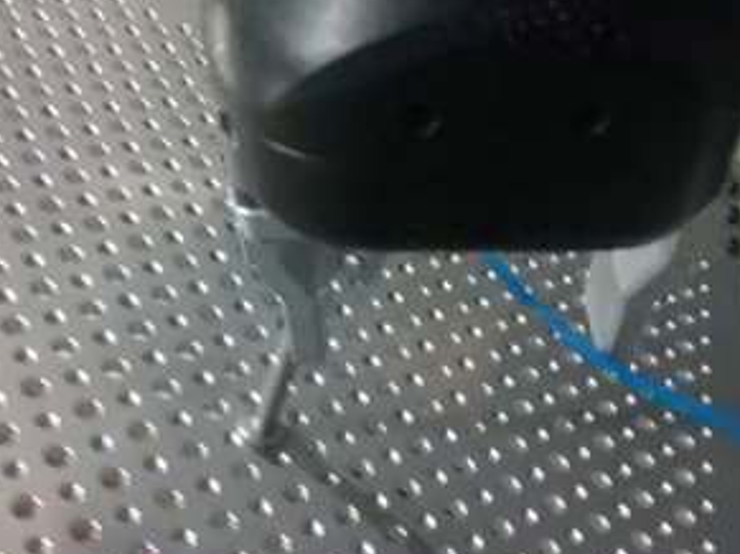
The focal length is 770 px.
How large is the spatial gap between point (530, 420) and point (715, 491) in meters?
0.09

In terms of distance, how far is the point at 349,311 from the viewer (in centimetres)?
34.8

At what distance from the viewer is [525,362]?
14.05 inches

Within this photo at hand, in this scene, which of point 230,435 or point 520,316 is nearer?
point 230,435

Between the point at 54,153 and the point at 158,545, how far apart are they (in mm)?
187

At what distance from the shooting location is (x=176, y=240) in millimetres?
348

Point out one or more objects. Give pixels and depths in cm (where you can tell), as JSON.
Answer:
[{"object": "thin upright post", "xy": [268, 410], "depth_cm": 28.4}, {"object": "cable", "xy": [672, 392]}]

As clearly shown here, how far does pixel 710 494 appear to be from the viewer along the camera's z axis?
339mm

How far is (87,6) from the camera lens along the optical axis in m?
0.43

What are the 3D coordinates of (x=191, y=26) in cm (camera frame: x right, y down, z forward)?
(-9.9, -13.9, 44.3)

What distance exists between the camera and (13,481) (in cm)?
26.2

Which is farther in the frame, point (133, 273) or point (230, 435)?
point (133, 273)

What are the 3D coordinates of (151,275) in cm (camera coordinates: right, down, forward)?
(-9.1, 0.0, 32.9)

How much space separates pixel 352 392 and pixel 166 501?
0.09 metres

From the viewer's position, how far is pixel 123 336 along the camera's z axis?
30.7cm

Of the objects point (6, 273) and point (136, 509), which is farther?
point (6, 273)

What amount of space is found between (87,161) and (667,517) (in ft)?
0.99

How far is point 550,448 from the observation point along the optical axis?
330 millimetres
